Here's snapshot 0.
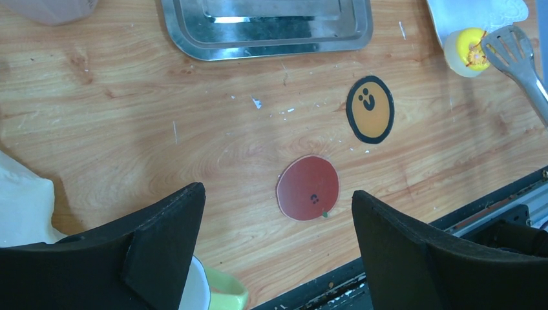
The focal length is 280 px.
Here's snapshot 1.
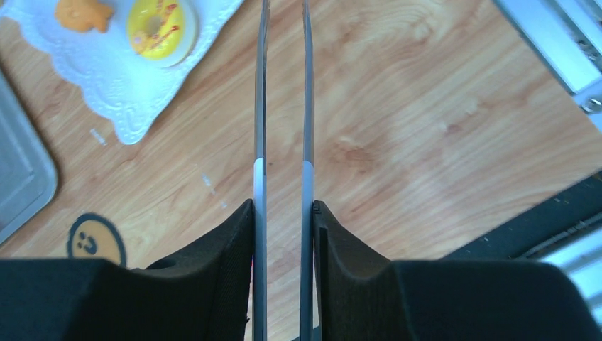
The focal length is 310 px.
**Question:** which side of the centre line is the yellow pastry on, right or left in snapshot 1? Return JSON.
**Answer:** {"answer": "left"}

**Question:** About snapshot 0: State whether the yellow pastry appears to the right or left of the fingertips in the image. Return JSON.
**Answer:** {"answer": "right"}

